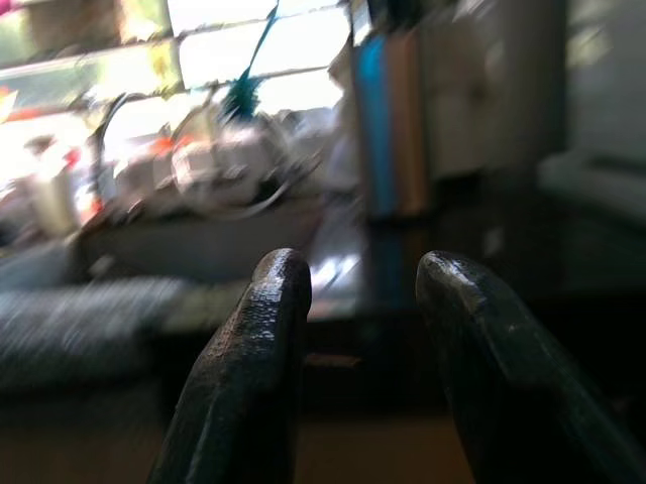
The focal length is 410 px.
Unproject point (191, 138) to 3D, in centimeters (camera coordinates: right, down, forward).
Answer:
(-26.3, -19.1, 80.9)

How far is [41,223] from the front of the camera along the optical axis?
0.89 m

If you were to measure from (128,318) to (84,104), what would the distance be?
69.5 cm

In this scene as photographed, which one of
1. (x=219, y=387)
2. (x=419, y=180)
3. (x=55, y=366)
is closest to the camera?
(x=219, y=387)

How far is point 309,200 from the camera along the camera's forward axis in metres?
0.76

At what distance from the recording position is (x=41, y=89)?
86.7cm

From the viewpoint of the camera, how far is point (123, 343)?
1.080 ft

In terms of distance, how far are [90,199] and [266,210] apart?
397 mm

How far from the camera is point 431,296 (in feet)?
0.30

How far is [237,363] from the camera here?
5.9 centimetres

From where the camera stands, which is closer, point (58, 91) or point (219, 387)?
point (219, 387)

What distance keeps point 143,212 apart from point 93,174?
0.480 ft

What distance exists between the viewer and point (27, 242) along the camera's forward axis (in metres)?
0.88

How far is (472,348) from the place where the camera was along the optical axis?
0.07m

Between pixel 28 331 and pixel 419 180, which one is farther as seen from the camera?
pixel 419 180

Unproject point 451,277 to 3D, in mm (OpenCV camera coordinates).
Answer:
(26, 9, 80)

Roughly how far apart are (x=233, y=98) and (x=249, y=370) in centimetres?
62.2

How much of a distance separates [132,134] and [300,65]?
0.39 m

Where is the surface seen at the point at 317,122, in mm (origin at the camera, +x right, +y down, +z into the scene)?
(-7, -228, 826)

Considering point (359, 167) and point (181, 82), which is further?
point (181, 82)

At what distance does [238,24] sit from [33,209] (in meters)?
0.61

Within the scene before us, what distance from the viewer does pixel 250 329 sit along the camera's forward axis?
0.07 meters

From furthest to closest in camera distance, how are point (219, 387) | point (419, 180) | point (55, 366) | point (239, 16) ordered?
point (239, 16) → point (419, 180) → point (55, 366) → point (219, 387)
